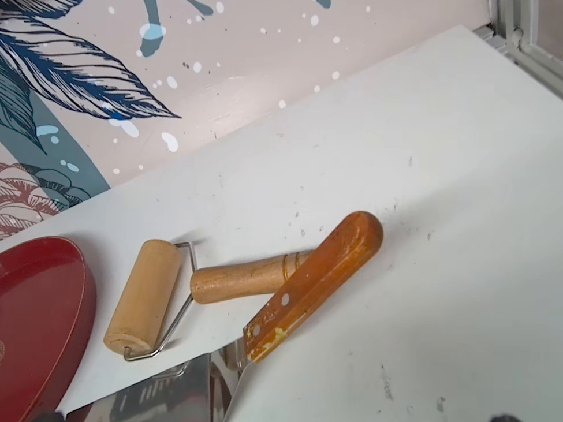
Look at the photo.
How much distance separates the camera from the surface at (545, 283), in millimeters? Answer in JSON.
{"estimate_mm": 243}
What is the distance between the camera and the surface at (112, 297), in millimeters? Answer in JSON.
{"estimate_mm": 408}
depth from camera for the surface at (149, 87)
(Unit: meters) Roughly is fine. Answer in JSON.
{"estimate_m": 0.51}
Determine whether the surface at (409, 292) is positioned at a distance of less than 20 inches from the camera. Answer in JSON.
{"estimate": true}
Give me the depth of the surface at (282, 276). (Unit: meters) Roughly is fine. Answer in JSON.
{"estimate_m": 0.30}
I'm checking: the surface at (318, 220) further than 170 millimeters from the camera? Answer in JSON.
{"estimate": true}
